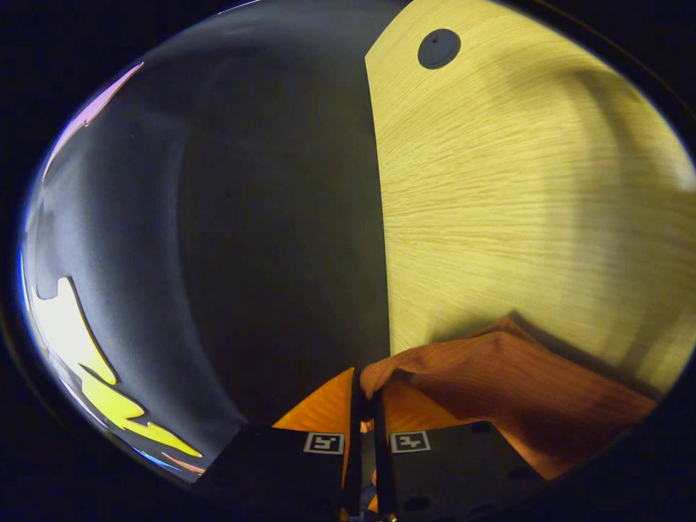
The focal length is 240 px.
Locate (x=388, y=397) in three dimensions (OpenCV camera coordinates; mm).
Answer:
(18, 75, 94)

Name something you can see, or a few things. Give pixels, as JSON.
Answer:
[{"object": "garment", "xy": [510, 384]}, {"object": "round dark cap", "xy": [438, 48]}]

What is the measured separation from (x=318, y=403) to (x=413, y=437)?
5.2cm

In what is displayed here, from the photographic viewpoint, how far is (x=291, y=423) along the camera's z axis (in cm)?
7.4

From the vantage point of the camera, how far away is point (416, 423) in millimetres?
70

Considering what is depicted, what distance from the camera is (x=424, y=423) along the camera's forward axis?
0.226ft

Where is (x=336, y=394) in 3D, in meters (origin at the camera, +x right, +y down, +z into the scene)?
(-0.008, 0.077, 0.101)

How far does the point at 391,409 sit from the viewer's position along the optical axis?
0.271 feet

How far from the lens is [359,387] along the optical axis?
4.36 inches

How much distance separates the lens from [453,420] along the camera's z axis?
0.219ft

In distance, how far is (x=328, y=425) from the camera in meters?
0.073

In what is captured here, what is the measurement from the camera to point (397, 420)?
74 mm
